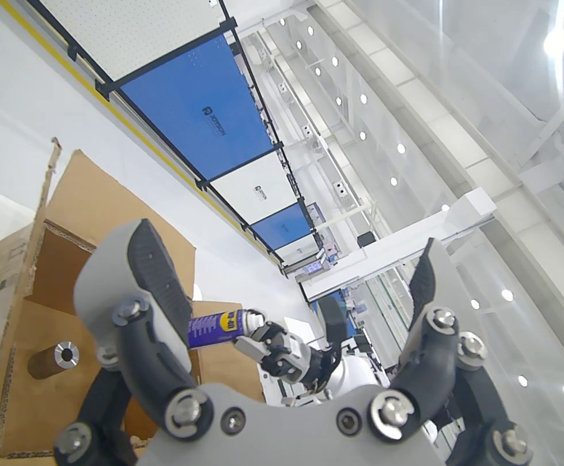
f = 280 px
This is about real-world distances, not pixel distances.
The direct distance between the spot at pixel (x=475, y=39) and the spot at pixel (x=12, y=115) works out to 625 centimetres.
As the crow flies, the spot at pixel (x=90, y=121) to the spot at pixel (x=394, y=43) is 680 centimetres.
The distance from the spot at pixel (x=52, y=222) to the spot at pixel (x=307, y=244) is 583 centimetres.
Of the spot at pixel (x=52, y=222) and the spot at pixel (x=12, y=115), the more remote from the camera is the spot at pixel (x=12, y=115).
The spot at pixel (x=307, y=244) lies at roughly 608 centimetres from the camera.
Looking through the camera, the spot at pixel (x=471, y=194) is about 497 centimetres away.
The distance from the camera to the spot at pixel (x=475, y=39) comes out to 436 centimetres.
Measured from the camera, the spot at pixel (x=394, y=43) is 605 centimetres away.
